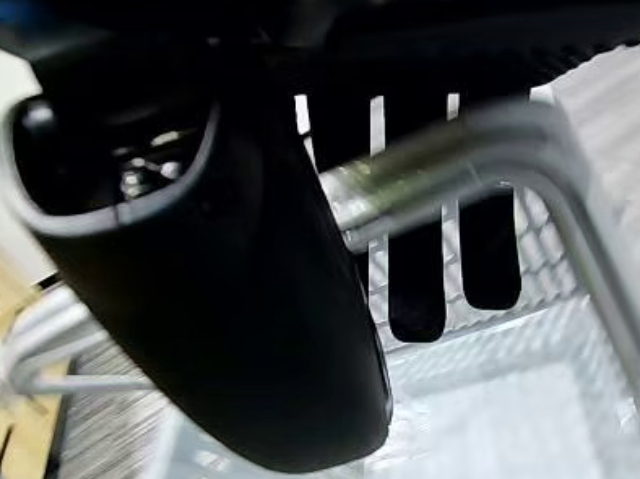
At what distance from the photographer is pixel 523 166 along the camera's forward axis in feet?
0.274

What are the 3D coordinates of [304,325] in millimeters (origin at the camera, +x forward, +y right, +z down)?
(66, -2, 12)

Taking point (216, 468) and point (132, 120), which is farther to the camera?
point (216, 468)

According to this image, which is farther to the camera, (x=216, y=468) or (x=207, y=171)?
(x=216, y=468)

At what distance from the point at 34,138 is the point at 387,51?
43mm

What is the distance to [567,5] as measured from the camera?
0.051 metres

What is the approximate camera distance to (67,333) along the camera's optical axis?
0.189 meters

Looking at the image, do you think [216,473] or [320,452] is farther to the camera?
[216,473]

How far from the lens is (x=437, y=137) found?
0.266 ft

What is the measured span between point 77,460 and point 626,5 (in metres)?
1.670

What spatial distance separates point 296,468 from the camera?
8.3cm

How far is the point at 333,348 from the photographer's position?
7.0 centimetres

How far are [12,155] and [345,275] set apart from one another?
4.3 cm

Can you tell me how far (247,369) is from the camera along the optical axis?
0.067 meters

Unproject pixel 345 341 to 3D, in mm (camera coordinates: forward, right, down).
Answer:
(71, 4, 15)

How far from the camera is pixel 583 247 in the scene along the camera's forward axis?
109 millimetres

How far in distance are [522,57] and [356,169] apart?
36 mm

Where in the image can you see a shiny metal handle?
(509, 153)
